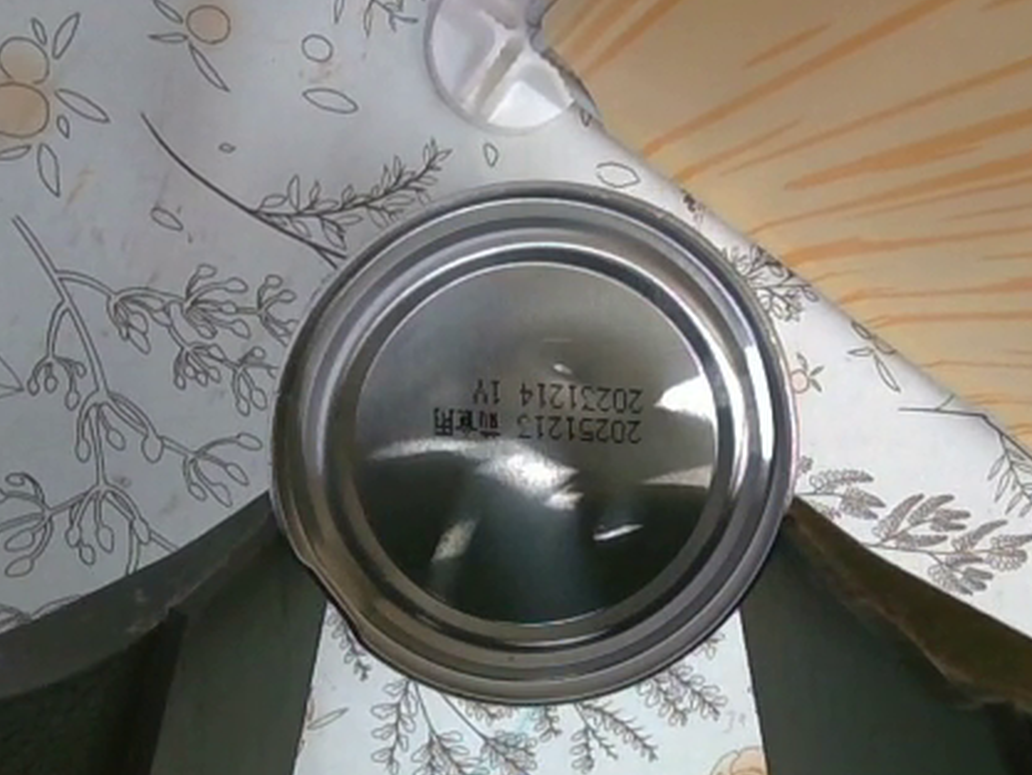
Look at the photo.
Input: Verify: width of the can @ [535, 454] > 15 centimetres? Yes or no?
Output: no
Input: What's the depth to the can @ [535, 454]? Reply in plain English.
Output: Looks like 11.7 centimetres.
